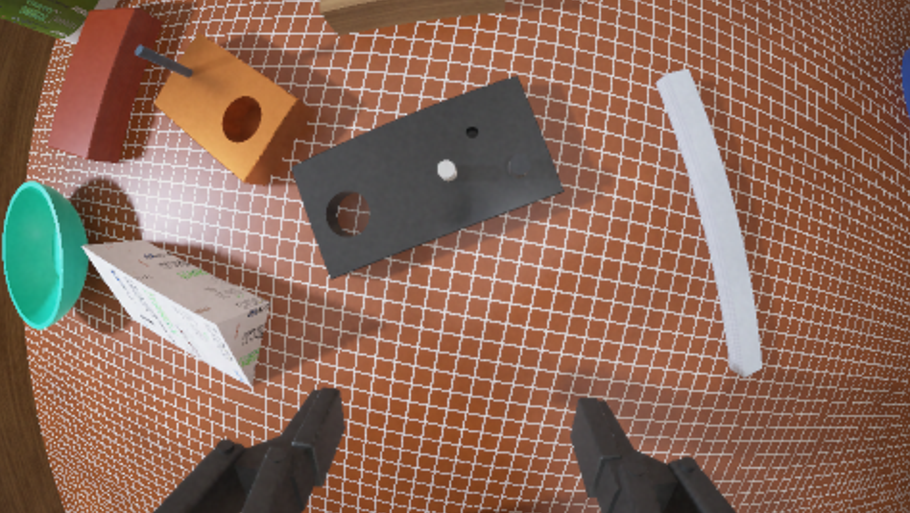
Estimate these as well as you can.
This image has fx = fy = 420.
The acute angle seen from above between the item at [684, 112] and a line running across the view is 71 deg.
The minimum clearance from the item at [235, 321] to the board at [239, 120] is 5.0 cm.
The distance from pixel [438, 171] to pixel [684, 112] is 10.6 cm.
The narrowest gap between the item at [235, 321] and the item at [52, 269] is 2.8 cm.
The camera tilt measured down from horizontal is 84 deg.
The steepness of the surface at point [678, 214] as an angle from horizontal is 0 deg.
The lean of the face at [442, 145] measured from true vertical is 90 deg.
